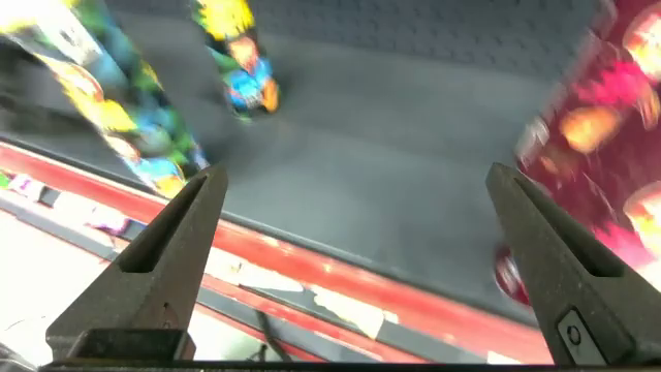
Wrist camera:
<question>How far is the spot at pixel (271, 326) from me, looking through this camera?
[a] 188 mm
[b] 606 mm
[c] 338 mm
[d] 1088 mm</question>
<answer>d</answer>
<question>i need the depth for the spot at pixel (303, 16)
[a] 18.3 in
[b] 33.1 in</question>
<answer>a</answer>
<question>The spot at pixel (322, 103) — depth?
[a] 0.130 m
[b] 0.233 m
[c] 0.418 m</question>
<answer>c</answer>
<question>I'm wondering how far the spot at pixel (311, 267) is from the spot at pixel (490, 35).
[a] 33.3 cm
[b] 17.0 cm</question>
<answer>a</answer>
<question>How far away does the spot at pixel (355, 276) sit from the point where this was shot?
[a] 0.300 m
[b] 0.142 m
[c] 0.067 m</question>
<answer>a</answer>
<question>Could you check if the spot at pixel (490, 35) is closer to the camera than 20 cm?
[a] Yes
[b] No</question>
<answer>b</answer>
